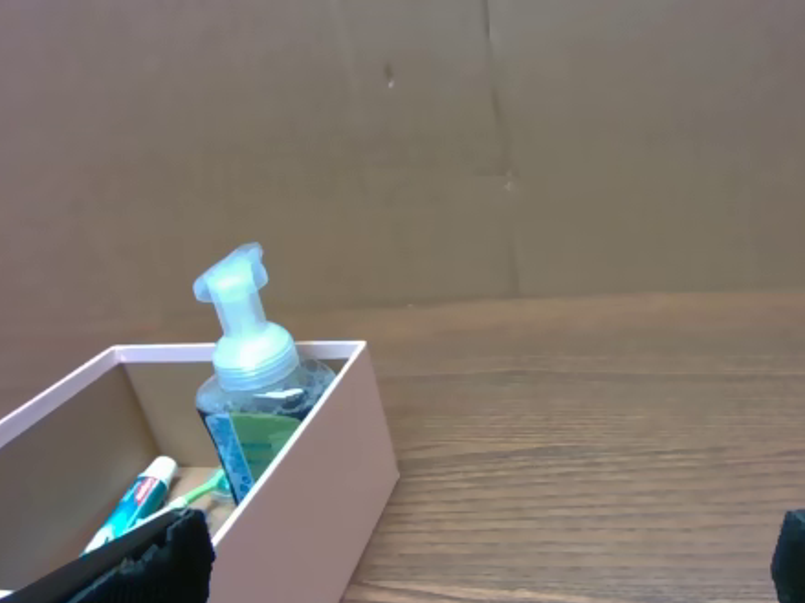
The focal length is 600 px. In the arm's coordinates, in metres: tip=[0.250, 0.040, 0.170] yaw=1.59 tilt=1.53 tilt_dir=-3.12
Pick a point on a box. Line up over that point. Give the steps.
Box: pixel (6, 506)
Going straight down, the gripper lands: below the image
Offset right in the image ≈ -0.285 m
Offset up in the image ≈ 0.178 m
Image right, in the arm's axes = (cos(yaw), sin(yaw)) = (cos(1.59), sin(1.59)) = (-0.019, 1.000)
Image up, in the arm's axes = (-sin(yaw), cos(yaw)) = (-1.000, -0.019)
Move = offset right × image right + offset up × image up = -0.285 × (-0.019, 1.000) + 0.178 × (-1.000, -0.019) = (-0.173, -0.288) m
Target = tip + move = (0.250, 0.040) + (-0.173, -0.288) = (0.077, -0.248) m
Length of the move = √((-0.173)² + (-0.288)²) = 0.336 m
Lined up already (within 0.02 m)? 0.336 ≥ 0.02, so no
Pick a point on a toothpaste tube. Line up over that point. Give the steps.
Toothpaste tube: pixel (142, 503)
Going straight down, the gripper lands: below the image
Offset right in the image ≈ -0.241 m
Offset up in the image ≈ 0.217 m
Image right, in the arm's axes = (cos(yaw), sin(yaw)) = (cos(1.59), sin(1.59)) = (-0.019, 1.000)
Image up, in the arm's axes = (-sin(yaw), cos(yaw)) = (-1.000, -0.019)
Move = offset right × image right + offset up × image up = -0.241 × (-0.019, 1.000) + 0.217 × (-1.000, -0.019) = (-0.212, -0.245) m
Target = tip + move = (0.250, 0.040) + (-0.212, -0.245) = (0.038, -0.205) m
Length of the move = √((-0.212)² + (-0.245)²) = 0.324 m
Lined up already (within 0.02 m)? 0.324 ≥ 0.02, so no
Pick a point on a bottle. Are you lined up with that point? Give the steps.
Bottle: pixel (259, 394)
Going straight down, the gripper lands: below the image
Offset right in the image ≈ -0.129 m
Offset up in the image ≈ 0.195 m
Image right, in the arm's axes = (cos(yaw), sin(yaw)) = (cos(1.59), sin(1.59)) = (-0.019, 1.000)
Image up, in the arm's axes = (-sin(yaw), cos(yaw)) = (-1.000, -0.019)
Move = offset right × image right + offset up × image up = -0.129 × (-0.019, 1.000) + 0.195 × (-1.000, -0.019) = (-0.193, -0.133) m
Target = tip + move = (0.250, 0.040) + (-0.193, -0.133) = (0.057, -0.093) m
Length of the move = √((-0.193)² + (-0.133)²) = 0.234 m
Lined up (within 0.02 m)? 0.234 ≥ 0.02, so no
